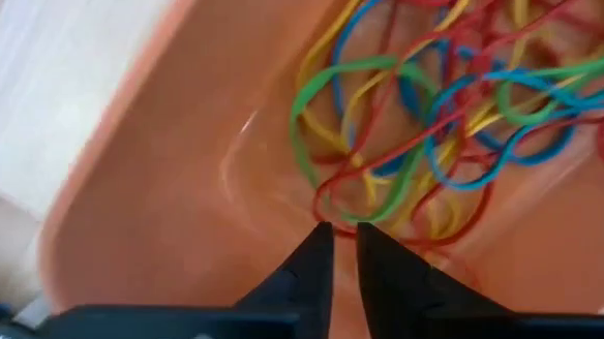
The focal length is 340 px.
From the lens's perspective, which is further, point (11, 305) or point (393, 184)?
point (11, 305)

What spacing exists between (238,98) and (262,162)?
0.028 meters

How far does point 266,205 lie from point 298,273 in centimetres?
7.8

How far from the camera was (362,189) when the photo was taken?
14.2cm

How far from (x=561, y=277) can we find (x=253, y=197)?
0.121 meters

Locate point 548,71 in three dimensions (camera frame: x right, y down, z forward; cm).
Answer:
(8.8, -3.5, 12.0)

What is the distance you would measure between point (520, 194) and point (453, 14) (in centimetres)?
8.3

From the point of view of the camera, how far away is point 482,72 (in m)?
0.121

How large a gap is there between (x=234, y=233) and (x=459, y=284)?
0.098 metres

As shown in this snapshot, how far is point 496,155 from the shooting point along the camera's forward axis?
0.440ft

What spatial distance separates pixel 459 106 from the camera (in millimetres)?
123

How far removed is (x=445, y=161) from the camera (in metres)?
0.132

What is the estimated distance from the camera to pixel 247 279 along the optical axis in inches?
5.27

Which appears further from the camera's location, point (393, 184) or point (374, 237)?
point (393, 184)

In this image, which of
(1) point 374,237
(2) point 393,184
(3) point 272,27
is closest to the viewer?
(1) point 374,237

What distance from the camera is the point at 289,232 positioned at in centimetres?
14.9

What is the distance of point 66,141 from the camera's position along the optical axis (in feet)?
0.451

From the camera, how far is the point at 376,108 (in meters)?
0.130

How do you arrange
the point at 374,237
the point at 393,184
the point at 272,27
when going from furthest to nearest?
the point at 393,184 → the point at 272,27 → the point at 374,237

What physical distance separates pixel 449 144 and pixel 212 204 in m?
0.098

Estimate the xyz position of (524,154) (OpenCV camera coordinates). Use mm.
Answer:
(93, -6, 138)

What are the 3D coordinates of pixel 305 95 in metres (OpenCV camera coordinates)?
(0.001, -0.028, 0.127)

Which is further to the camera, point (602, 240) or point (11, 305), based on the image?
point (11, 305)
